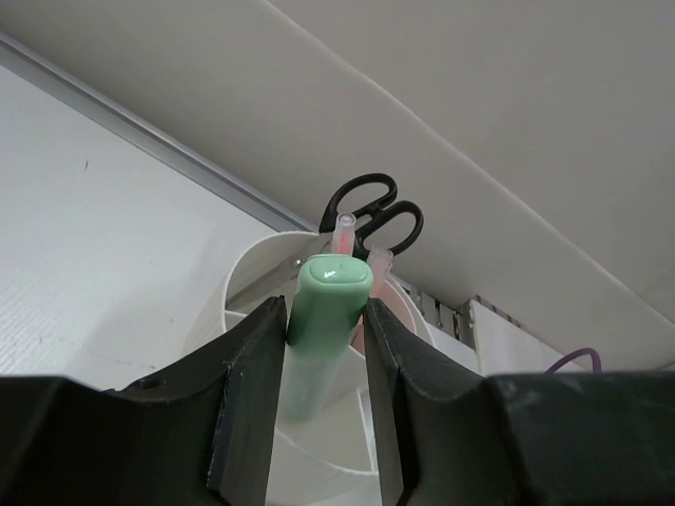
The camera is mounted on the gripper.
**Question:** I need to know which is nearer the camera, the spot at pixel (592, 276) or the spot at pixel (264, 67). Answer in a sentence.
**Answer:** Of the two, the spot at pixel (592, 276) and the spot at pixel (264, 67), the one nearest the camera is the spot at pixel (264, 67).

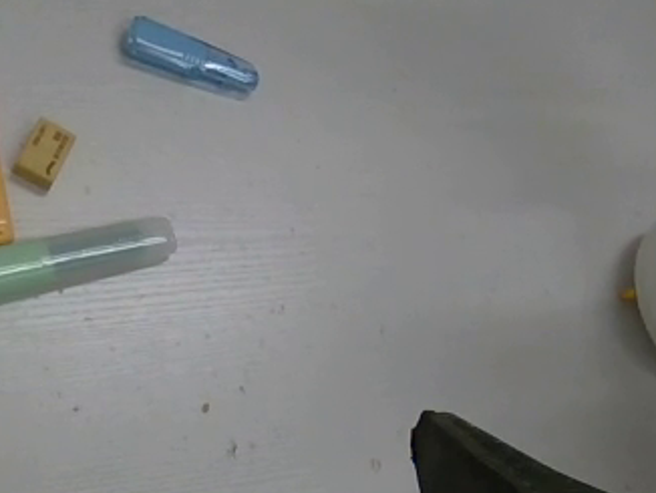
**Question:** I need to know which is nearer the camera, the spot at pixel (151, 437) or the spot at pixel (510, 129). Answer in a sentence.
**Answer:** Of the two, the spot at pixel (151, 437) and the spot at pixel (510, 129), the one nearest the camera is the spot at pixel (151, 437).

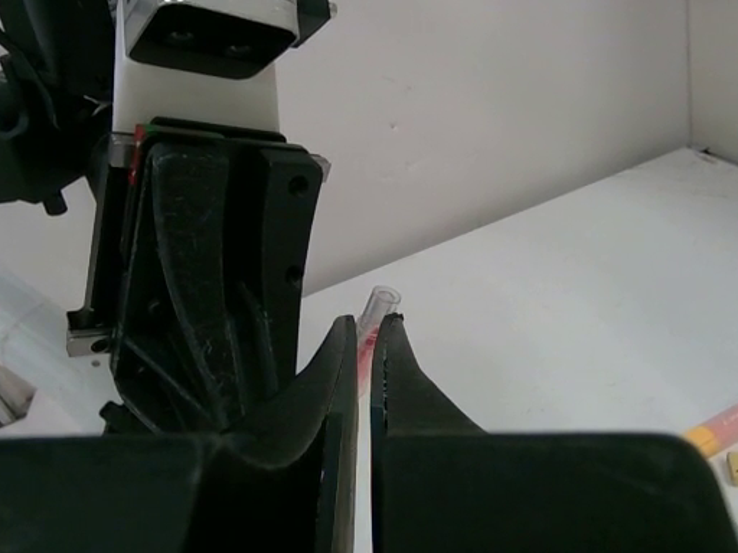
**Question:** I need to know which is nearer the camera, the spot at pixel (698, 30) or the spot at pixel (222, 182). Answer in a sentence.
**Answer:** Of the two, the spot at pixel (698, 30) and the spot at pixel (222, 182), the one nearest the camera is the spot at pixel (222, 182).

